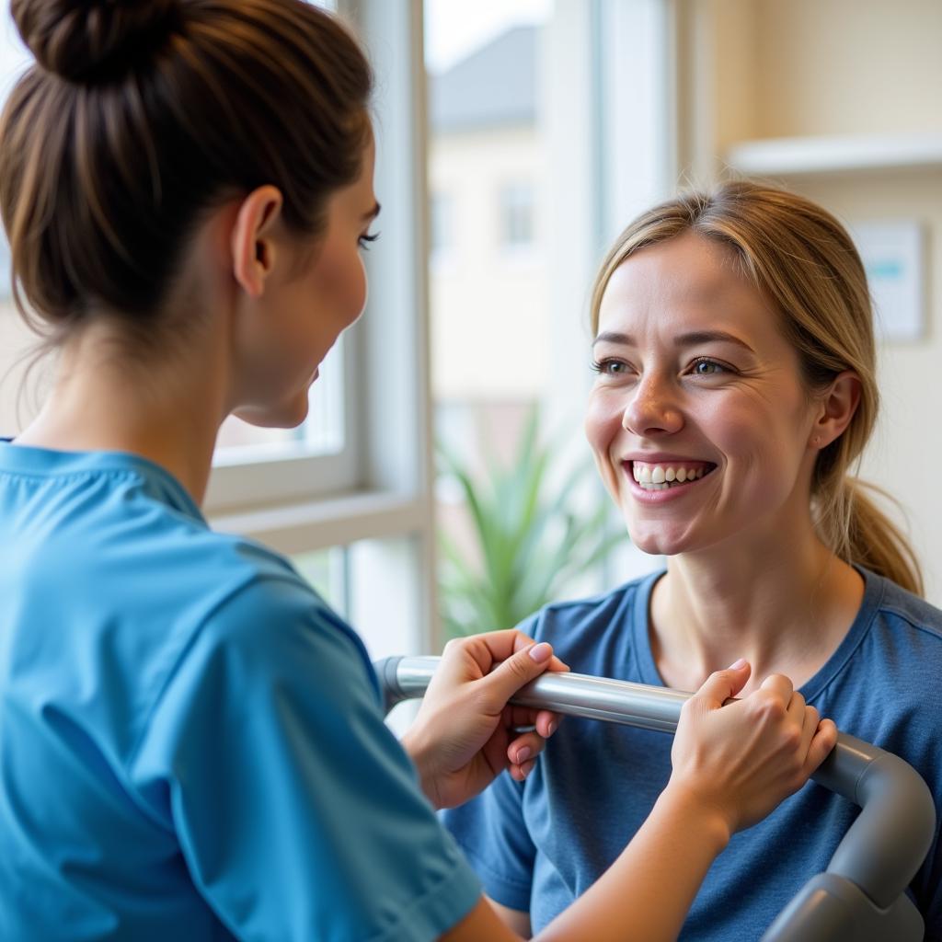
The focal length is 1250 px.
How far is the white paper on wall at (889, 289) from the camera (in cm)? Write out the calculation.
Endpoints: (887, 221), (891, 343)
Real size ≈ 35.7 cm
Size in the image = √((891 − 887)² + (343 − 221)²) = 122 px
Distance = focal length × real size / size in the image = 1250 × 35.7 / 122 = 365.8 cm
